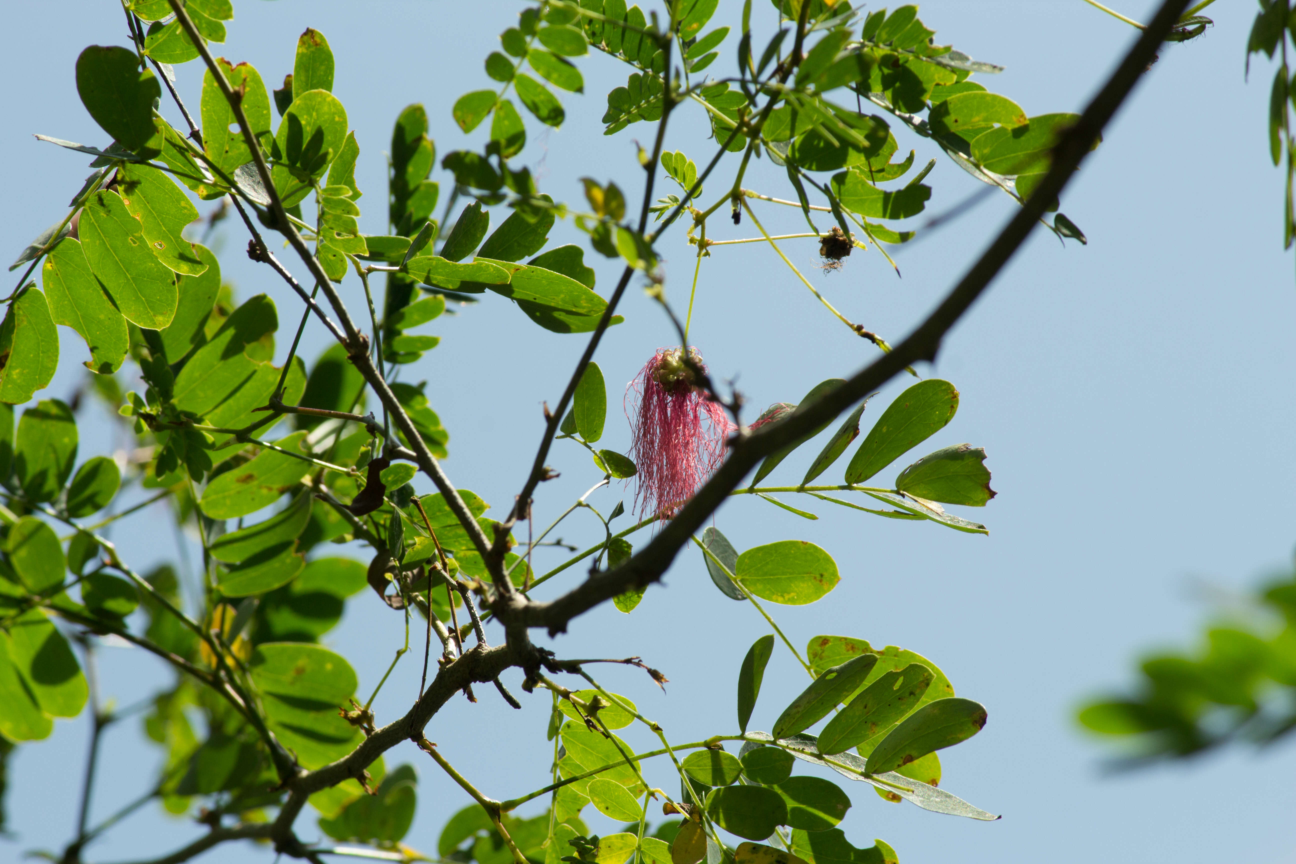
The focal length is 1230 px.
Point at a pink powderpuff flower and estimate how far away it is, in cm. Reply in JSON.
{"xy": [673, 433], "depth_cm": 32.8}
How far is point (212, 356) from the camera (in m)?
0.313
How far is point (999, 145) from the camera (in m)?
0.254
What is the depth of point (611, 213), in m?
0.196
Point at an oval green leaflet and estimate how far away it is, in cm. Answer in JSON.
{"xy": [928, 732], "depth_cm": 26.4}
